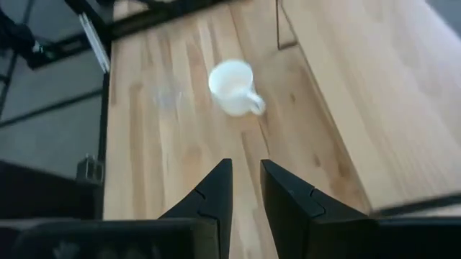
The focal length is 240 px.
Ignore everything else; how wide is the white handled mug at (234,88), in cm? 7.7 cm.
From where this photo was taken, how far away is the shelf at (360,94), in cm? 31.5 cm.
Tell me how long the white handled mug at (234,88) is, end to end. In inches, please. 4.6 in.
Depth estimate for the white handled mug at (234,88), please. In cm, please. 45.0 cm.
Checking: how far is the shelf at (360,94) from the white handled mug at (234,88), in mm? 218 mm.
